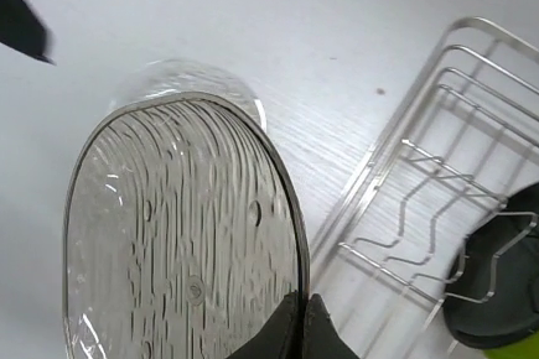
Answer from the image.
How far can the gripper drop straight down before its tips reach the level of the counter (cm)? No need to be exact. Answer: I'd estimate 30 cm.
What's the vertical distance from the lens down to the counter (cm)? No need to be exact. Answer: It's 45 cm up.
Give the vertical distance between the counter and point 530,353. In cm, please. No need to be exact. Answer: Its height is 10 cm.
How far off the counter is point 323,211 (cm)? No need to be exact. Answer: It's 0 cm up.
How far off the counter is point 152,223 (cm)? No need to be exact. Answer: It's 25 cm up.
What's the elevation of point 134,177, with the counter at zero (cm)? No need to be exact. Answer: It's 25 cm up.
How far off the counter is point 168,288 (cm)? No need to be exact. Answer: It's 25 cm up.
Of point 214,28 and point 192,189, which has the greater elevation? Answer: Point 192,189 is higher.
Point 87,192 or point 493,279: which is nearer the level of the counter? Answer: It's point 493,279.
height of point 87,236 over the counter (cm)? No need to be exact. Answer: Its height is 24 cm.
